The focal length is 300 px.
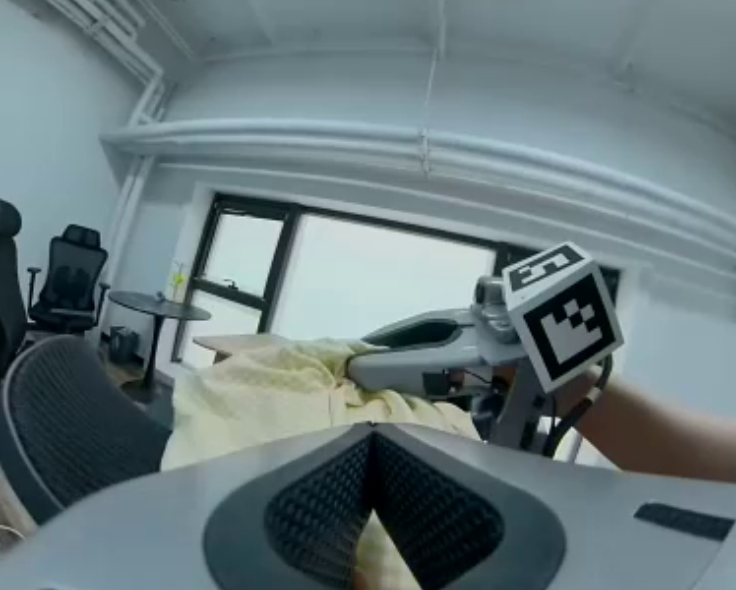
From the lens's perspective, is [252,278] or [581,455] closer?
[581,455]

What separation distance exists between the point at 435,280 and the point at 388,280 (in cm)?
38.9

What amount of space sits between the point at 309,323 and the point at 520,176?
1988mm

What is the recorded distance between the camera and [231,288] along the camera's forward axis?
2.782 meters

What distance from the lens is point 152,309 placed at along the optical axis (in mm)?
1916

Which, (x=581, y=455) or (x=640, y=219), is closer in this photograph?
(x=640, y=219)

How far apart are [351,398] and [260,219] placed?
288.8 centimetres

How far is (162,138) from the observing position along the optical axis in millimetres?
2141

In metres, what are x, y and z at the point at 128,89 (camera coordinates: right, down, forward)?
(-2.632, -2.237, 2.312)

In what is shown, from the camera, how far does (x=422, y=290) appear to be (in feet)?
7.854

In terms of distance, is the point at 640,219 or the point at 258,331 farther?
the point at 258,331

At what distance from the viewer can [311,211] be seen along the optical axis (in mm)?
2649

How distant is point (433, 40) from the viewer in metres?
2.102

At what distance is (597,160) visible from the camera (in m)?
1.758

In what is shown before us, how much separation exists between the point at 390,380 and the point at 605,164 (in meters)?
2.526

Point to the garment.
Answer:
(258, 396)

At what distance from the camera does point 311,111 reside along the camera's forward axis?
228.1 cm

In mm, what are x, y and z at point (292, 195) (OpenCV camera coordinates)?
(-663, -868, 2472)
